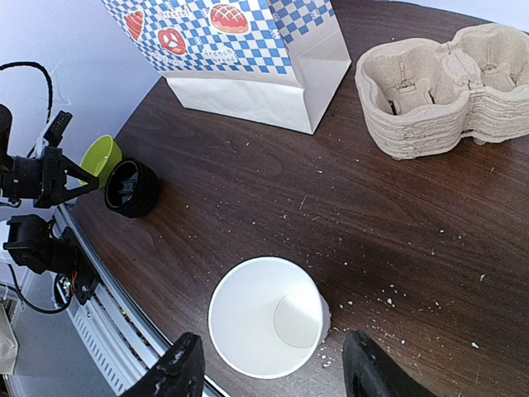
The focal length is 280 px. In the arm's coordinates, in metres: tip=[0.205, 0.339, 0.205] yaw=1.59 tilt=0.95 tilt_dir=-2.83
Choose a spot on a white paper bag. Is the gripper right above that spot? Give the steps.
White paper bag: at (263, 61)
Going straight down, the gripper lands at: (344, 333)
Offset right in the image: about -0.035 m
Offset up in the image: about 0.272 m
Image right, in the arm's axes = (cos(yaw), sin(yaw)) = (cos(1.59), sin(1.59)) = (-0.019, 1.000)
Image up, in the arm's axes = (-sin(yaw), cos(yaw)) = (-1.000, -0.019)
Move = offset right * image right + offset up * image up = -0.035 * (-0.019, 1.000) + 0.272 * (-1.000, -0.019) = (-0.271, -0.040) m
Goal = tip + move = (0.205, 0.339) + (-0.271, -0.040) = (-0.066, 0.299) m
Distance to move = sqrt((-0.271)^2 + (-0.040)^2) = 0.274 m
Lined up (within 0.02 m)? 0.274 >= 0.02, so no
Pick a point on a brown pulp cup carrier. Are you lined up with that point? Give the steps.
Brown pulp cup carrier: at (431, 94)
Going straight down, the gripper lands at: (344, 333)
Offset right in the image: about 0.135 m
Offset up in the image: about 0.215 m
Image right, in the arm's axes = (cos(yaw), sin(yaw)) = (cos(1.59), sin(1.59)) = (-0.019, 1.000)
Image up, in the arm's axes = (-sin(yaw), cos(yaw)) = (-1.000, -0.019)
Move = offset right * image right + offset up * image up = 0.135 * (-0.019, 1.000) + 0.215 * (-1.000, -0.019) = (-0.218, 0.131) m
Goal = tip + move = (0.205, 0.339) + (-0.218, 0.131) = (-0.013, 0.470) m
Distance to move = sqrt((-0.218)^2 + 0.131^2) = 0.254 m
Lined up (within 0.02 m)? 0.254 >= 0.02, so no
